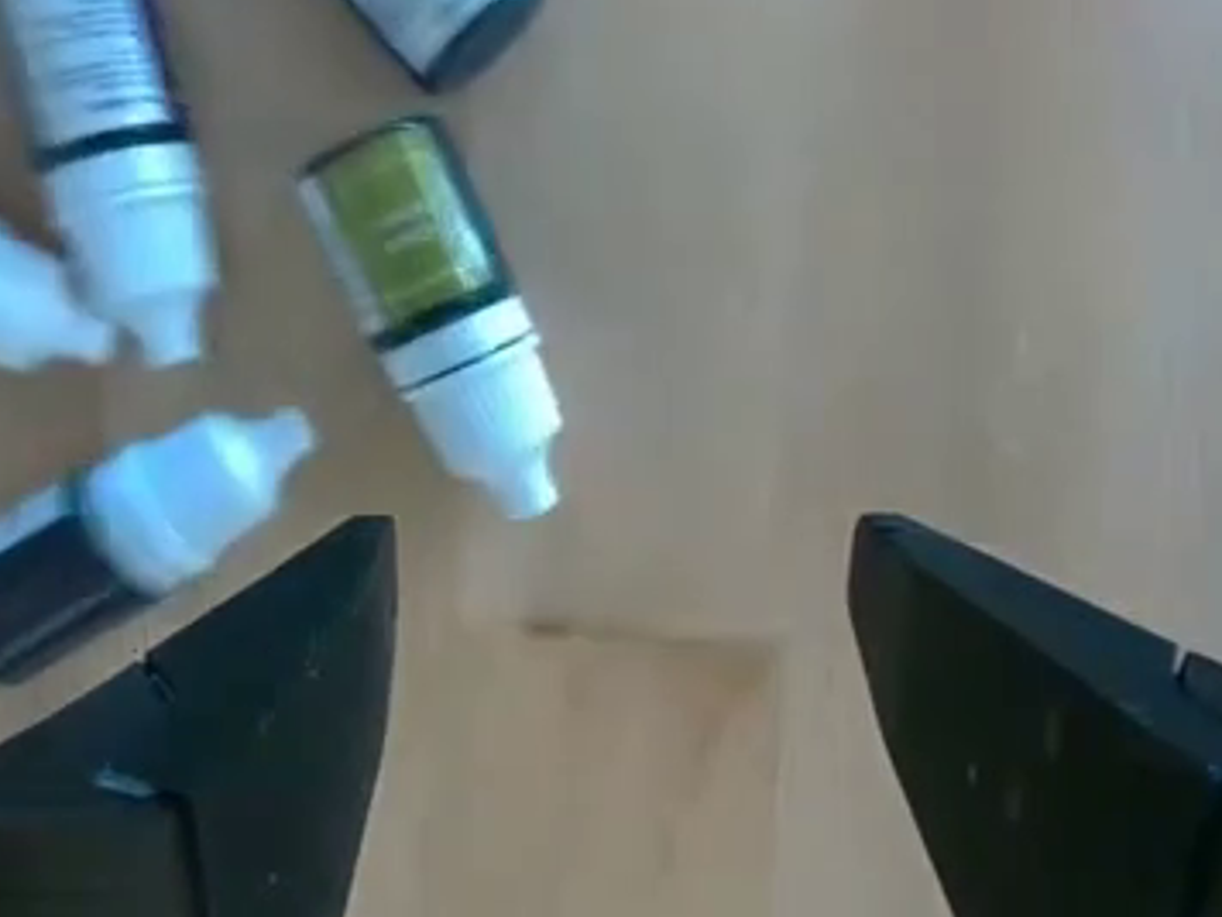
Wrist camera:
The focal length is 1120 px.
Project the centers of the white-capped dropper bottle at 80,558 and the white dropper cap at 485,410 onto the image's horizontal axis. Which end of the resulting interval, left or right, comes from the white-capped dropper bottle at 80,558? left
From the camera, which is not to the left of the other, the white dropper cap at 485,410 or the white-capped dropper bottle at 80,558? the white dropper cap
